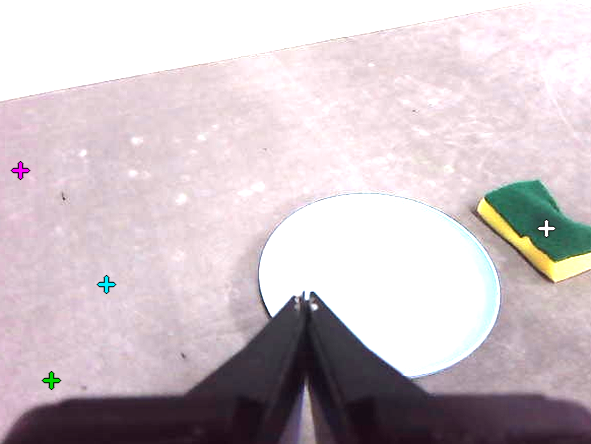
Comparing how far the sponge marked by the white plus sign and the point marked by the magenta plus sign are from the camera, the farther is the point marked by the magenta plus sign.
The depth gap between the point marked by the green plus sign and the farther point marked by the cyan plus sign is 0.07 metres.
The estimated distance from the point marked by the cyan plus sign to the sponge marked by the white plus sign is 0.41 metres.
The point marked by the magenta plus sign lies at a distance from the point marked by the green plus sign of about 0.31 metres.
